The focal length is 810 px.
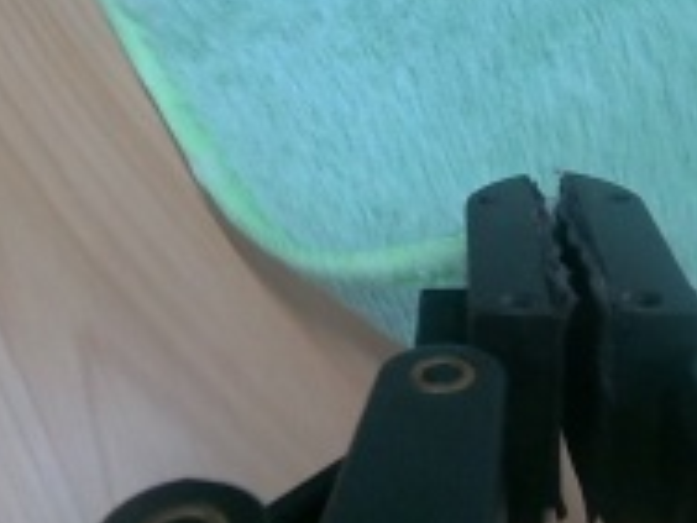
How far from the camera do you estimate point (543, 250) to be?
0.087m

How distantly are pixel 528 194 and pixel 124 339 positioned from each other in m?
0.085

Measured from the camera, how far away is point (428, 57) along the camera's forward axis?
0.153 meters

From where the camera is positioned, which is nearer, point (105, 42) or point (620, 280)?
point (620, 280)

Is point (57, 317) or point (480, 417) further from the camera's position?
point (57, 317)

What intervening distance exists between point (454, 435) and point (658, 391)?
0.022 meters

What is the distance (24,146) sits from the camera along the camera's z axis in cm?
17.4

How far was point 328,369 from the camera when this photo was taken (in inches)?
5.63

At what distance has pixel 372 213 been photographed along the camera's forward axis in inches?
5.54

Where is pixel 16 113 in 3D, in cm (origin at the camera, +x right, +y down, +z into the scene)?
(-6.7, -3.1, 17.7)

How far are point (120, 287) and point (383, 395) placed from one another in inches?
3.93

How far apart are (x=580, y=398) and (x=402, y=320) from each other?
57 millimetres

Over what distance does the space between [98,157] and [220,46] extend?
0.107 feet

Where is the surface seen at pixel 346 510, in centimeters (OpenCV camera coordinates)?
(0.0, 1.7, 5.7)

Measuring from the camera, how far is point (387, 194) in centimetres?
14.2

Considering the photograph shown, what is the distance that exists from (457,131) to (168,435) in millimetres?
73

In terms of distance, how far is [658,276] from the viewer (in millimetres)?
77

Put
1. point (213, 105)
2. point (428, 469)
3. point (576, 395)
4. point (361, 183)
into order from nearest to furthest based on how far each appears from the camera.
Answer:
point (428, 469) < point (576, 395) < point (361, 183) < point (213, 105)

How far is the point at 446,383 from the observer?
7.1 cm

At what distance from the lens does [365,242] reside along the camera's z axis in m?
0.140

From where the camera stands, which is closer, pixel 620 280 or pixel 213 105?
pixel 620 280

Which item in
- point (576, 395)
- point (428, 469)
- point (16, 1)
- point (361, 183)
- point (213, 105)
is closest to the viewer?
point (428, 469)

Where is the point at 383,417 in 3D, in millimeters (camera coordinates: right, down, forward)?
(3, 12, 66)
